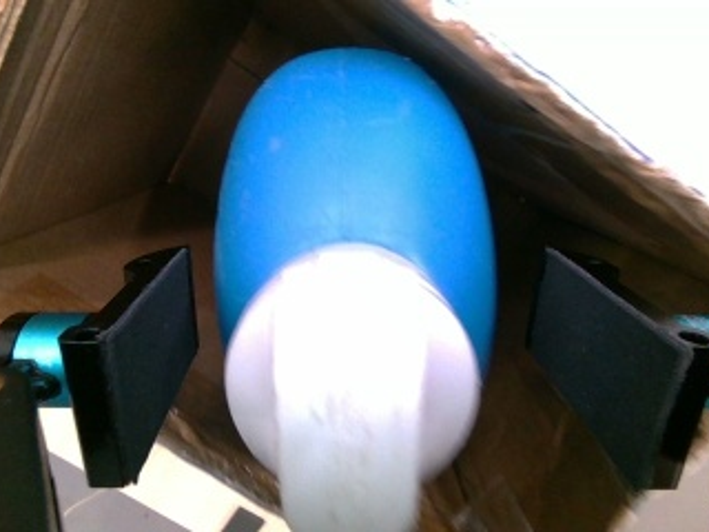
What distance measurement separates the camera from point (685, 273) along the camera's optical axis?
109 millimetres

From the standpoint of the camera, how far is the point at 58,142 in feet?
0.35

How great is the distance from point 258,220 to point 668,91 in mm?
243

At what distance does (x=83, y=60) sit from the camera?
99 mm

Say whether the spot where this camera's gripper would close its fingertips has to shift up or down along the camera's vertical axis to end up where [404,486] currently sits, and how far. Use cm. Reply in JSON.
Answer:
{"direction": "down", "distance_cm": 1.6}

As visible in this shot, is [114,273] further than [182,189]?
No

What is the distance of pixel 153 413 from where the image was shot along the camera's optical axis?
7.8cm

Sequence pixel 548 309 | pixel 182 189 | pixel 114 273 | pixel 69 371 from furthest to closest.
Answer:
pixel 182 189
pixel 114 273
pixel 548 309
pixel 69 371

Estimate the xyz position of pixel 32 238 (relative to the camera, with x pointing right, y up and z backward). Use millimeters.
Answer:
(-84, 7, -119)

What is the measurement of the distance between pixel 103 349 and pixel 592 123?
81 mm

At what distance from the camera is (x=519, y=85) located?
0.08m

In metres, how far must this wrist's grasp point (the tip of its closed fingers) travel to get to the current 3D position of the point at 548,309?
0.04

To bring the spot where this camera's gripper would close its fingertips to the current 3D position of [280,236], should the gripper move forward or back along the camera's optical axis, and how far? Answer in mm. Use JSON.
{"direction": "back", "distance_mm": 48}

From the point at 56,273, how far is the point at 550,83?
116 mm

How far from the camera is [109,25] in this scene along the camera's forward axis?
0.10 m

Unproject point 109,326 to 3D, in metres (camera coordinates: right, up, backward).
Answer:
(-0.035, -0.009, -0.066)

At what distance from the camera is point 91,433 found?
6.6 cm

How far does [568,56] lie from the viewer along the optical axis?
0.752 ft

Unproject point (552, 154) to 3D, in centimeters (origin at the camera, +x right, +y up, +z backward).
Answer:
(4.1, 2.3, -10.2)

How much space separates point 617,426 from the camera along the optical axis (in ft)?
0.25

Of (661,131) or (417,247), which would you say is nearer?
(417,247)

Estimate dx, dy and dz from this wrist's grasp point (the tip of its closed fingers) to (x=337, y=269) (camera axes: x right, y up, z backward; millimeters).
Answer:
(-4, 6, 61)

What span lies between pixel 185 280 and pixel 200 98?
14.8cm

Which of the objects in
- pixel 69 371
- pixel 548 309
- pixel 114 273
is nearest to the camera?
pixel 69 371

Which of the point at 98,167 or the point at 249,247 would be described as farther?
the point at 98,167

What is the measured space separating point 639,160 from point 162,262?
8.4cm
